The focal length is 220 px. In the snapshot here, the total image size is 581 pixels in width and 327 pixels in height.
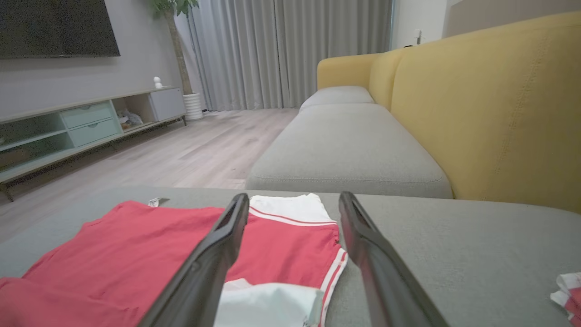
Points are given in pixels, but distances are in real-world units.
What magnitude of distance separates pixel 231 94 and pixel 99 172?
2598mm

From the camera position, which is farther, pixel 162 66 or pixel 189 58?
pixel 189 58

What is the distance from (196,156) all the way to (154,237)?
166.9 cm

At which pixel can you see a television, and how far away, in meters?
(54, 27), 1.676 meters

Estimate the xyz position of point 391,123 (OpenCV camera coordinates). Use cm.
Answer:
(43.5, -25.3, 95.9)

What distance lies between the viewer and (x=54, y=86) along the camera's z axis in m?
1.781

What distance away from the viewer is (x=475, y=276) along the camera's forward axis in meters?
0.242

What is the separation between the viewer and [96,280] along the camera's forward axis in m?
0.270

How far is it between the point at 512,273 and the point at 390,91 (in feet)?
4.888

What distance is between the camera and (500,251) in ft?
0.895

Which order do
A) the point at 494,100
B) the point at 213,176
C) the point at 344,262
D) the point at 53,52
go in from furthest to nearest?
the point at 53,52
the point at 213,176
the point at 494,100
the point at 344,262

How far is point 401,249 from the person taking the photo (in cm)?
28.4

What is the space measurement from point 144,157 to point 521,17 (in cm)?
245.1

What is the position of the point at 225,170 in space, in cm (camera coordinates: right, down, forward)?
(-45.2, -7.5, 153.8)

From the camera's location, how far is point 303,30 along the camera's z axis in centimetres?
320.1

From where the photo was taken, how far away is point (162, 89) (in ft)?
8.416

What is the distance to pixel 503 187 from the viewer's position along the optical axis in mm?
460

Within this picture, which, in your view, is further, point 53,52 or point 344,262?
point 53,52
